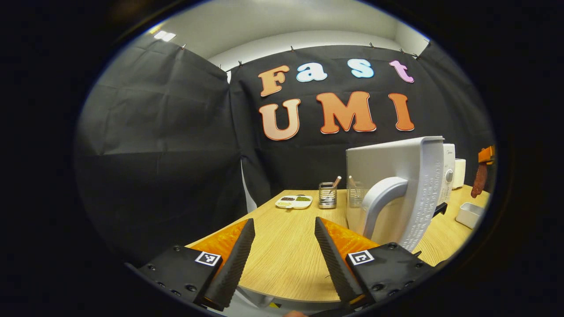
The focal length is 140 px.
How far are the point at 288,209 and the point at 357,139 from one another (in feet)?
2.08

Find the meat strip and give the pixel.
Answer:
[479, 181]

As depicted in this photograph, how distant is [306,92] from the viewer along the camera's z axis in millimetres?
887

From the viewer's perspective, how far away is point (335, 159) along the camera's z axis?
862 millimetres

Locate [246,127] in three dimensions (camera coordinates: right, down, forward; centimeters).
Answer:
(-27.4, -29.8, 107.5)

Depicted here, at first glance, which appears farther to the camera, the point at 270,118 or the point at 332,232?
the point at 270,118

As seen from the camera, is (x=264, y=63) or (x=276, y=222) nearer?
(x=276, y=222)

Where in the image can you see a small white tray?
(469, 214)

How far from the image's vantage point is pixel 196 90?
73.0cm

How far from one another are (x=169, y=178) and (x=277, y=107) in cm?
87.2

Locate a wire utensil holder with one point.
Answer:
(327, 194)

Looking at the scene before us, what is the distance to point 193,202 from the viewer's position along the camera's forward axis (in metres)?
0.65

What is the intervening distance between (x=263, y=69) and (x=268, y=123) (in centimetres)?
62.0

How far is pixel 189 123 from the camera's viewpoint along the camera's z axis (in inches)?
26.51

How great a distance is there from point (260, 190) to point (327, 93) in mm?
980

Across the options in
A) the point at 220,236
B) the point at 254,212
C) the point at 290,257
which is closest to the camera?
the point at 220,236

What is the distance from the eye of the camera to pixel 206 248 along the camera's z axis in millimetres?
78

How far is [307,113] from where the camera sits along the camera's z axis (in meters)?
0.90

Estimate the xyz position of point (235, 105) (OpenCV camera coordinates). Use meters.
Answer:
(-0.387, -0.527, 1.067)

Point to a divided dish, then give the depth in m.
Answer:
(294,201), 0.637 m

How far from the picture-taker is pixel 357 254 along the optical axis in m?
0.06
